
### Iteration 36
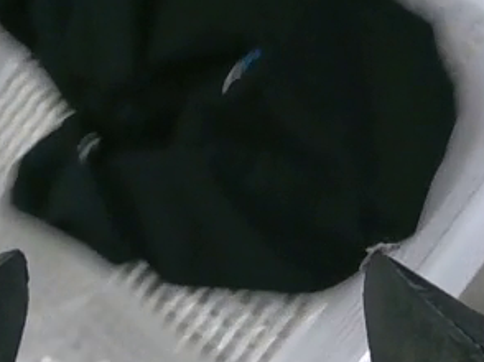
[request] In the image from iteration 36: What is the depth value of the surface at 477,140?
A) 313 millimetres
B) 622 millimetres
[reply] A) 313 millimetres

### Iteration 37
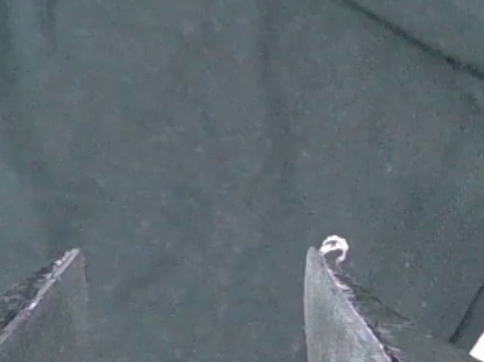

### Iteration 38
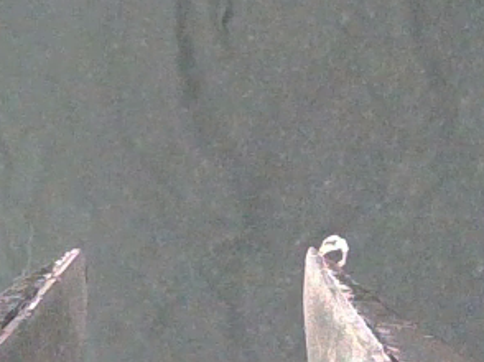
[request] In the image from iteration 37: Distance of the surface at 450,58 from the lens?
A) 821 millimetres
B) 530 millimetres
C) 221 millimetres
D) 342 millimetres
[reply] C) 221 millimetres
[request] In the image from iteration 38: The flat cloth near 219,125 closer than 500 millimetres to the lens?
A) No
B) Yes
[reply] B) Yes
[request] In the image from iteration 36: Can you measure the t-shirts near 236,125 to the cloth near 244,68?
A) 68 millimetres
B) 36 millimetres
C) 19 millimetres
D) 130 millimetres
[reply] B) 36 millimetres
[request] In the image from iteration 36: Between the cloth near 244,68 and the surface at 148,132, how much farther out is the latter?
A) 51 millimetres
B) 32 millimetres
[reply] A) 51 millimetres
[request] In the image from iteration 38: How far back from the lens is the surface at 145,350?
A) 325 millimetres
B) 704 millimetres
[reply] A) 325 millimetres
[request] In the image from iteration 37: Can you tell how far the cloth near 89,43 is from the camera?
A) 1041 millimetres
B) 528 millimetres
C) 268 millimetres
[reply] C) 268 millimetres
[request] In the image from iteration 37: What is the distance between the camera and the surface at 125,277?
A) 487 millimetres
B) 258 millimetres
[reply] B) 258 millimetres
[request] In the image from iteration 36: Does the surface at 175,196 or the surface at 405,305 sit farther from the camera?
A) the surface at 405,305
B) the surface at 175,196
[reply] B) the surface at 175,196
